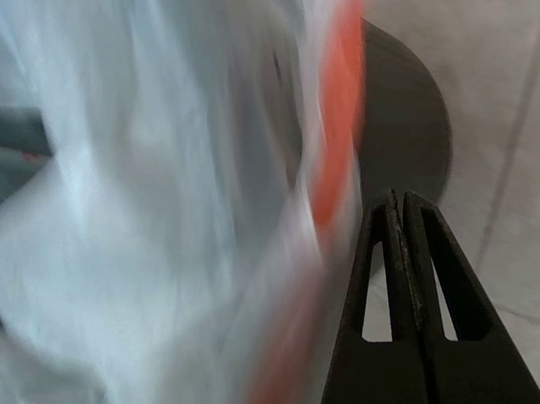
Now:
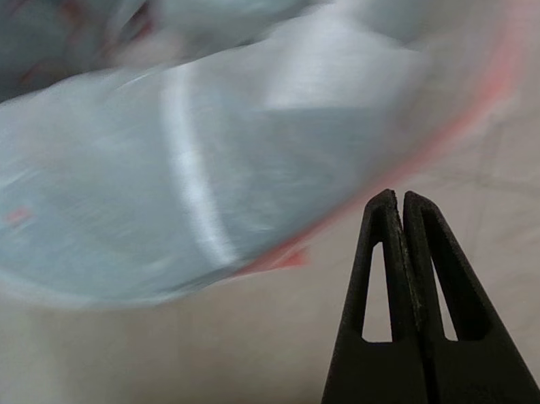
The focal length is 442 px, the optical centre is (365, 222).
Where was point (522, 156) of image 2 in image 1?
[512, 277]
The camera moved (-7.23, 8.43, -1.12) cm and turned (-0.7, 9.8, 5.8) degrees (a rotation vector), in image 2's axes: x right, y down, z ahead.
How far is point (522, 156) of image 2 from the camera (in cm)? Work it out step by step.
Match in image 1: (512, 277)
Lens distortion: small
Corrected for the turn = (512, 277) rotated by (0.7, -9.8, -5.8) degrees = (436, 259)
Shift in y = 259 - 156 = 103 px
Pixels from centre = 259 - 222 = 37 px
Depth = (focal length * move down - pixels from centre * move ahead) / shift = (442 * 8.43 - 37 * (-1.12)) / 103 = (3726.06 - (-41.44)) / 103 = 3767.5 / 103 = 36.6 cm
